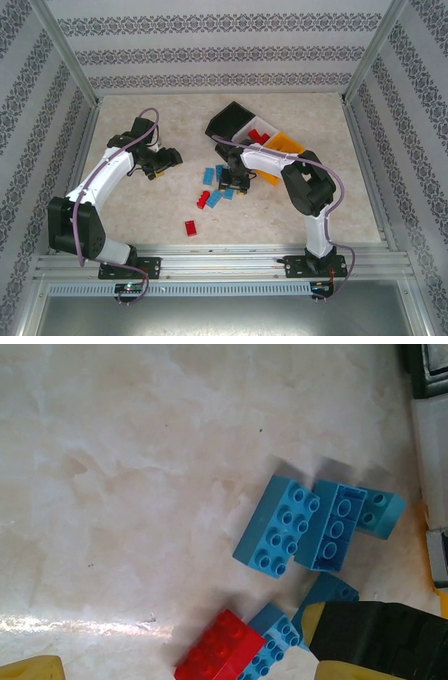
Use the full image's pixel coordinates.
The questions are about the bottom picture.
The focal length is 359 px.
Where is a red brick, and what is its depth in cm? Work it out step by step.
Location: (221, 656)
Edge pixels: (195, 644), (236, 678)
Size in the image = sqrt((236 - 195)^2 + (678 - 644)^2) = 53 px
True size ≈ 3.6 cm
Distance = focal length * true size / size in the image = 359 * 3.6 / 53 = 24.4 cm
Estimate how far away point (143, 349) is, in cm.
18.6
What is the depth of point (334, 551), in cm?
26.1
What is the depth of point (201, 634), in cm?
26.1
